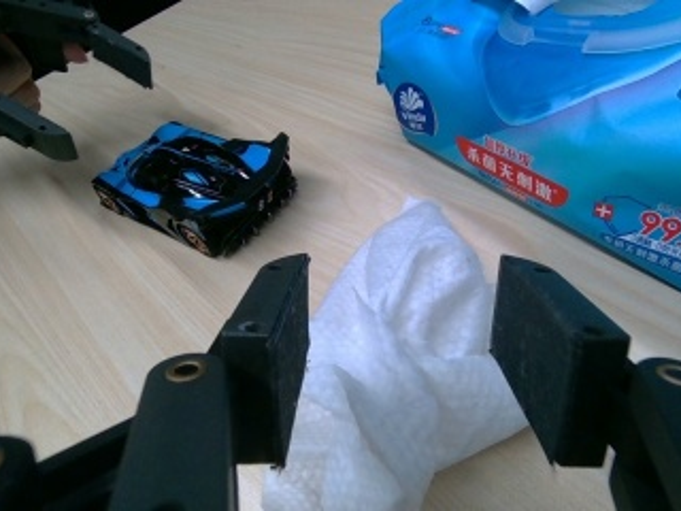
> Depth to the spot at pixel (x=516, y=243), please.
19.6 cm
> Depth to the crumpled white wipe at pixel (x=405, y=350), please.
16.0 cm
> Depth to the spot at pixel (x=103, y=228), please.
29.2 cm
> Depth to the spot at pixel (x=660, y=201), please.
14.7 cm
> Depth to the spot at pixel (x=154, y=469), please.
5.1 cm
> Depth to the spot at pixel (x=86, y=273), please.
26.7 cm
